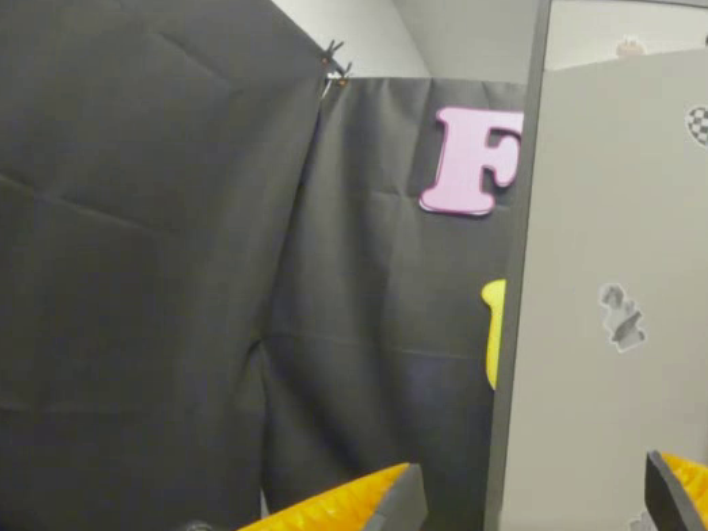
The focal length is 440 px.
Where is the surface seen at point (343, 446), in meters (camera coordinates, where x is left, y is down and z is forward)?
(0.058, 0.455, 0.916)

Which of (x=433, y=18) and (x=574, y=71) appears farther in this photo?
(x=433, y=18)

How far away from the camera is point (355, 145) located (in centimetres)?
112.5

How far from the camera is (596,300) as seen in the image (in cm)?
33.0

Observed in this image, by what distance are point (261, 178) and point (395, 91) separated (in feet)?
1.550

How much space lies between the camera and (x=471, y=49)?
7.902 feet

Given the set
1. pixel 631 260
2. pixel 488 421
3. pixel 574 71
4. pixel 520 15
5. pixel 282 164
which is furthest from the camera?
pixel 520 15

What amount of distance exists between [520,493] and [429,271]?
652 mm

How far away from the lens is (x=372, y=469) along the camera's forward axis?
886mm

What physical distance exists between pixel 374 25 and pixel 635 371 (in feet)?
7.676

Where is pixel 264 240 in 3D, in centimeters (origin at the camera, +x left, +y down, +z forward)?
(22.2, -6.5, 104.7)

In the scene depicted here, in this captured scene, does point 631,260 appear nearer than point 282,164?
Yes

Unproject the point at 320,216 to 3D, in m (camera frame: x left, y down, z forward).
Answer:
(0.089, -0.136, 1.082)

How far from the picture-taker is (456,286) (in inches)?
36.56

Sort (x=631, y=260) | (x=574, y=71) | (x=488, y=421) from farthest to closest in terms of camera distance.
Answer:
1. (x=488, y=421)
2. (x=574, y=71)
3. (x=631, y=260)

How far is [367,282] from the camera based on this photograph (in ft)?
3.266

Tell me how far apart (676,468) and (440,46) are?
2951 millimetres

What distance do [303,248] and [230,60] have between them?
556 millimetres

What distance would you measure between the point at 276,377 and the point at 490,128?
0.865m

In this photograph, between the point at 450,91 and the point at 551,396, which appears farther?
the point at 450,91

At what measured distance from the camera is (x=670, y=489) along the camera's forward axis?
0.297ft

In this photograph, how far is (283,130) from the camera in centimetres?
110.2

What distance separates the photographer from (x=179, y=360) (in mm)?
830
